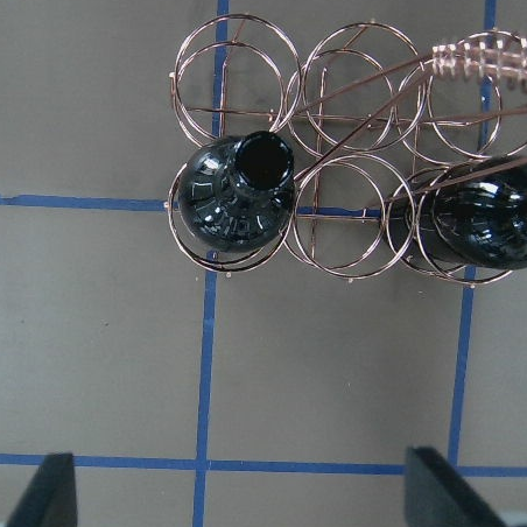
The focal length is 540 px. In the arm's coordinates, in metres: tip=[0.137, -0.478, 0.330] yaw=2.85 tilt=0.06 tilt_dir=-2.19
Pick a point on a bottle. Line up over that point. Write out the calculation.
Bottle: pixel (236, 187)
Going straight down, the gripper lands at: (203, 313)
Gap right in the image ≈ 0.009 m
Gap up in the image ≈ 0.089 m
Image right, in the arm's axes = (cos(yaw), sin(yaw)) = (cos(2.85), sin(2.85)) = (-0.958, 0.287)
Image up, in the arm's axes = (-sin(yaw), cos(yaw)) = (-0.287, -0.958)
Move = gap right · image right + gap up · image up = 0.009 · (-0.958, 0.287) + 0.089 · (-0.287, -0.958) = (-0.034, -0.083) m
New position = tip + move = (0.137, -0.478) + (-0.034, -0.083) = (0.103, -0.561) m
Distance to move = √((-0.034)² + (-0.083)²) = 0.090 m
Lined up before moving (within 0.02 m)? 0.090 ≥ 0.02, so no
